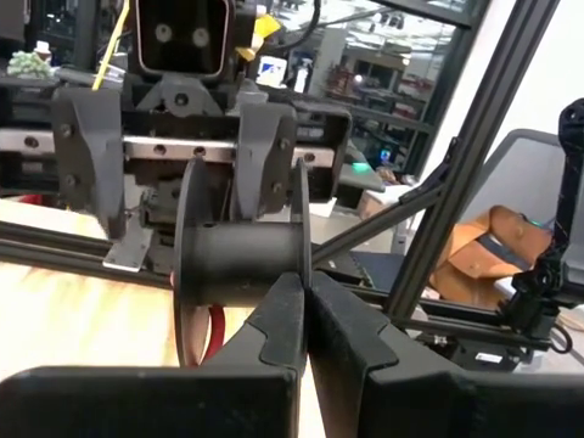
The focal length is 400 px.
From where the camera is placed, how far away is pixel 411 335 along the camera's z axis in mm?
640

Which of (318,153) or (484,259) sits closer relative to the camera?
(318,153)

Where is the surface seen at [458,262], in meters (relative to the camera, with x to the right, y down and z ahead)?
(0.524, 0.138, 1.297)

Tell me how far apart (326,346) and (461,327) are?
2.134 feet

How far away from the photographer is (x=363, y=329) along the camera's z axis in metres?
0.071

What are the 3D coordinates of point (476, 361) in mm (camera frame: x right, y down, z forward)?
(300, 235, 667)

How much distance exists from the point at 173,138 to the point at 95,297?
0.381 m

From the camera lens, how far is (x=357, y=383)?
62 millimetres

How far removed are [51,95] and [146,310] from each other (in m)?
0.377

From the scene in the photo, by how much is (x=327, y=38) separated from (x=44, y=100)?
3591 mm

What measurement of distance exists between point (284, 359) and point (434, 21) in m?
3.885

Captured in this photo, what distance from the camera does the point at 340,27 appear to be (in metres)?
3.393

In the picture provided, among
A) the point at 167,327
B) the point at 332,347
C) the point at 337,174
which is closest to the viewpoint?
the point at 332,347

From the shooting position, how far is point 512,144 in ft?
4.687

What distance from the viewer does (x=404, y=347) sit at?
0.065 metres

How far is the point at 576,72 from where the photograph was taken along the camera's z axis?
2.603m

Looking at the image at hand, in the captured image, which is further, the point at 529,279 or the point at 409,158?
the point at 409,158

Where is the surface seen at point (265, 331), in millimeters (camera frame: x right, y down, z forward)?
(-5, 20, 69)

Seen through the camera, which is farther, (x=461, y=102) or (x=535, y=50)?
(x=461, y=102)

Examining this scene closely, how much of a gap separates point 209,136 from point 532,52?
0.466m

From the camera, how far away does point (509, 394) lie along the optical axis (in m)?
0.035

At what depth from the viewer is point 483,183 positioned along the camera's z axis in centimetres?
144.4

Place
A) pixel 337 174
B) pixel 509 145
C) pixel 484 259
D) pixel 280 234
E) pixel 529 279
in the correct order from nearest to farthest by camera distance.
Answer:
pixel 280 234
pixel 337 174
pixel 529 279
pixel 484 259
pixel 509 145
